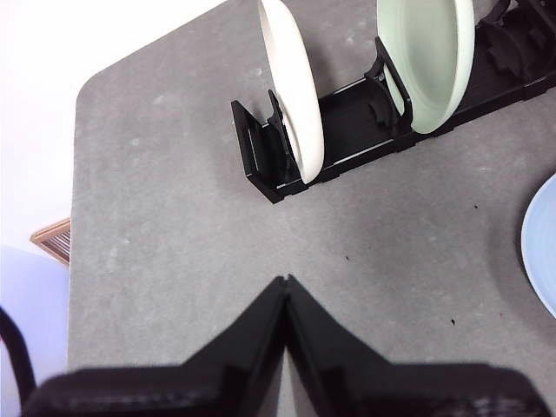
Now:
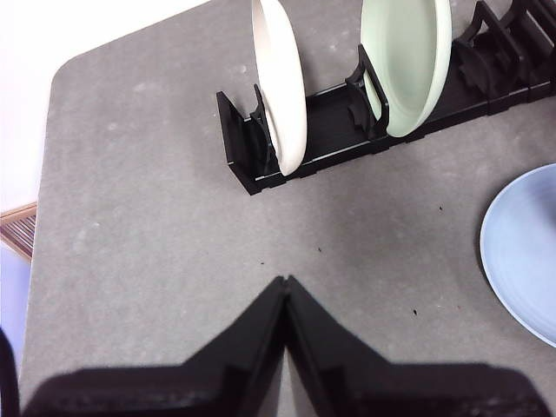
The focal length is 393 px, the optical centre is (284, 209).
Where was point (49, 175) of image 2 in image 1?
[80, 194]
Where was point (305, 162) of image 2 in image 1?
[326, 166]
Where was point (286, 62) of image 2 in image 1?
[294, 71]
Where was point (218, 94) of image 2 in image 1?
[233, 102]
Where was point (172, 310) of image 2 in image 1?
[203, 325]
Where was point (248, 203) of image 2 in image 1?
[271, 212]
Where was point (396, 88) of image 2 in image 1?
[419, 80]
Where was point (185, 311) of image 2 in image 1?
[215, 326]
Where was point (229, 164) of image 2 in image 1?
[248, 176]
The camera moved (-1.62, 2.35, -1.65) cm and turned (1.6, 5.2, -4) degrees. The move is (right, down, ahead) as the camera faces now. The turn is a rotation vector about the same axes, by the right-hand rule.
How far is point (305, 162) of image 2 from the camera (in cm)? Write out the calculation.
Same point in image 1: (326, 166)
Lens distortion: small
Corrected for the turn = (326, 166) rotated by (-1.6, -5.2, 4) degrees = (293, 179)
Disparity in y = 179 − 162 = 17 px
Pixels from centre = 179 − 209 = -30 px
Depth = (focal length × move down − pixels from centre × move ahead) / disparity = (393 × 2.35 − (-30) × (-1.65)) / 17 = (923.55 − 49.5) / 17 = 874.05 / 17 = 51.4 cm
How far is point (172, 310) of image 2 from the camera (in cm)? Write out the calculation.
Same point in image 1: (203, 325)
Lens distortion: small
Corrected for the turn = (203, 325) rotated by (-1.6, -5.2, 4) degrees = (156, 333)
Disparity in y = 333 − 310 = 23 px
Pixels from centre = 333 − 209 = 124 px
Depth = (focal length × move down − pixels from centre × move ahead) / disparity = (393 × 2.35 − 124 × (-1.65)) / 23 = (923.55 − (-204.6)) / 23 = 1128.15 / 23 = 49.1 cm
